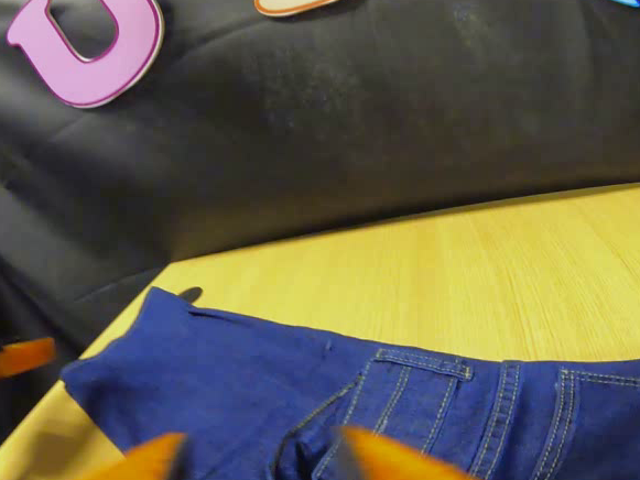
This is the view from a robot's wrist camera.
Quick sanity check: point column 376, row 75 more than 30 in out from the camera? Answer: No
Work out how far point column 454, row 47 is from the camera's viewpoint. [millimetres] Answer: 354 mm or so.
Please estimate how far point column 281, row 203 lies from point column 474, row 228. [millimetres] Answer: It's about 262 mm.
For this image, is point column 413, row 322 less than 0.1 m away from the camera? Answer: No
